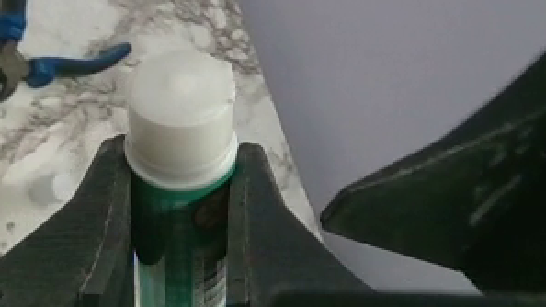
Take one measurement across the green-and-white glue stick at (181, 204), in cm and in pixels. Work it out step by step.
Real span ≈ 1.4 cm
Edges: (133, 204), (227, 204)
Span in pixels = 227 − 133 = 94 px
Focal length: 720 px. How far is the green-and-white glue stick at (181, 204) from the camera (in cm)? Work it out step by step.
Depth = focal length × real span / span in pixels = 720 × 1.4 / 94 = 10.7 cm
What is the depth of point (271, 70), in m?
0.80
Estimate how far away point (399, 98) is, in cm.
73.9
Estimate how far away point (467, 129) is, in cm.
21.9
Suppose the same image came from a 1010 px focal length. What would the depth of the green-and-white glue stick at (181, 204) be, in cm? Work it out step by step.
Depth = focal length × real span / span in pixels = 1010 × 1.4 / 94 = 15.0 cm
